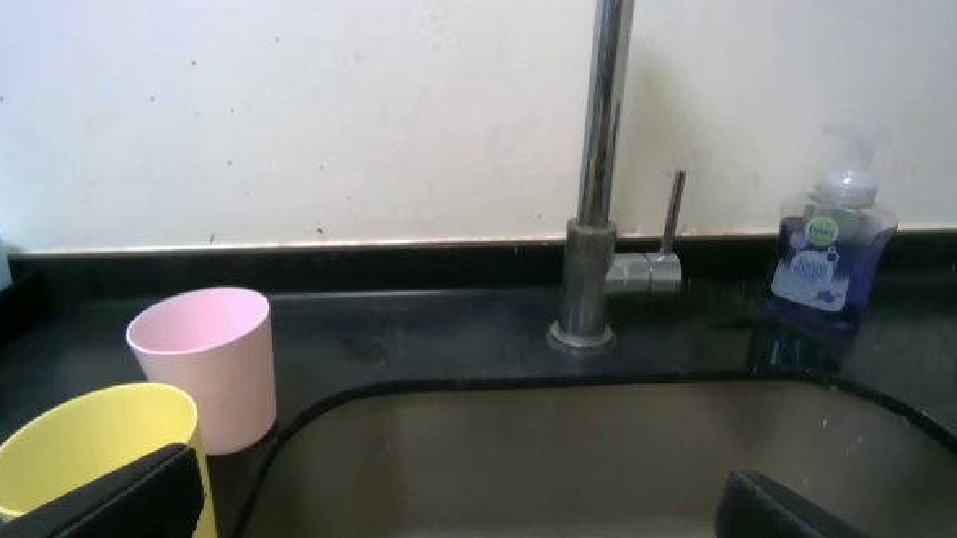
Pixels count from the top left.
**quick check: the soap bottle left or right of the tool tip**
right

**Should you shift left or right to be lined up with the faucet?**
right

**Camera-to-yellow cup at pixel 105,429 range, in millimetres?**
roughly 249 millimeters

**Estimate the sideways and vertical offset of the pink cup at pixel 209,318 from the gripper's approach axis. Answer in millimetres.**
left 164 millimeters; down 96 millimeters

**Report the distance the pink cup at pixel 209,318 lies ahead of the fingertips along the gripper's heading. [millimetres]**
roughly 221 millimeters

